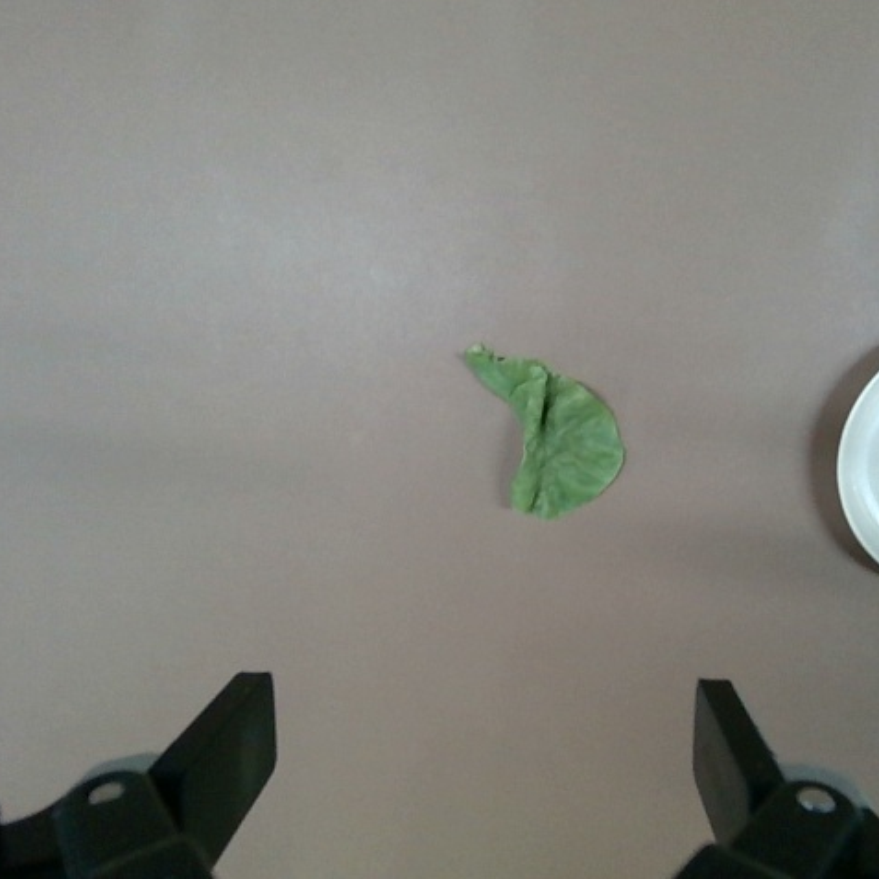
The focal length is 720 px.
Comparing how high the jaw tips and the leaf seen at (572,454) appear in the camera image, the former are lower.
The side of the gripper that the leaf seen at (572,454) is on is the right.
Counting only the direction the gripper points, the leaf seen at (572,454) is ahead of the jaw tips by 0.38 metres.
